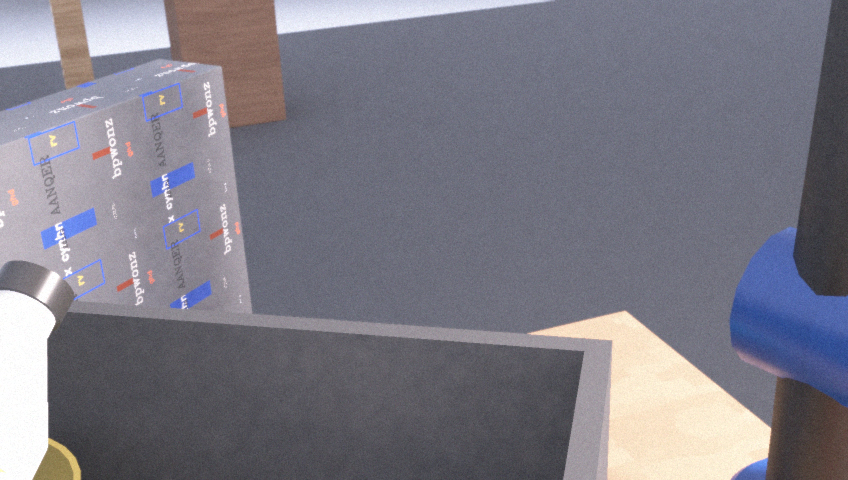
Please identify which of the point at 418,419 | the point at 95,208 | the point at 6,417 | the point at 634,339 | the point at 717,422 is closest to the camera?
the point at 6,417

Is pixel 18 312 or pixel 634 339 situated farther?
pixel 634 339

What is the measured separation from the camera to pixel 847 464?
56.6cm

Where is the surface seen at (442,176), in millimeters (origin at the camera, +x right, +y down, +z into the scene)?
(55, -190, 3046)

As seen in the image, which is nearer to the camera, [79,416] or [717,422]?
[79,416]

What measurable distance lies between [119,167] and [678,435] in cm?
43.7

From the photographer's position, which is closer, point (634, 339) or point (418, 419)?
point (418, 419)

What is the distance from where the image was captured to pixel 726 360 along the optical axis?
2.02 m

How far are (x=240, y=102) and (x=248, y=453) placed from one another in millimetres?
3159

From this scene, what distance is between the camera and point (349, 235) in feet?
8.76

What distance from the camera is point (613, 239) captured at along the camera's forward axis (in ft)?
8.46

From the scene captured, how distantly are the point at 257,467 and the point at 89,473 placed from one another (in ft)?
0.32

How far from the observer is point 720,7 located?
5.08m

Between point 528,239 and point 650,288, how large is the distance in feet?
1.28

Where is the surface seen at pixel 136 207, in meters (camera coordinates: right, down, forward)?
(-0.173, -0.020, 0.613)

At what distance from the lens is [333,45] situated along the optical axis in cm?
467.6

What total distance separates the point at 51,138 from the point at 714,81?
11.812ft

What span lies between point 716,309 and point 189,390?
1885 mm

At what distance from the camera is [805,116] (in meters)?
3.42

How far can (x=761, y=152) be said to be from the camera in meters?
3.12

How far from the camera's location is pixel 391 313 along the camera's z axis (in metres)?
2.26

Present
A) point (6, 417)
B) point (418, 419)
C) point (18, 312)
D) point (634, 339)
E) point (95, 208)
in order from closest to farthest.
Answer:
point (6, 417), point (18, 312), point (418, 419), point (95, 208), point (634, 339)

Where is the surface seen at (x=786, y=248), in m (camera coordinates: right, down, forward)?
(0.201, 0.005, 0.566)
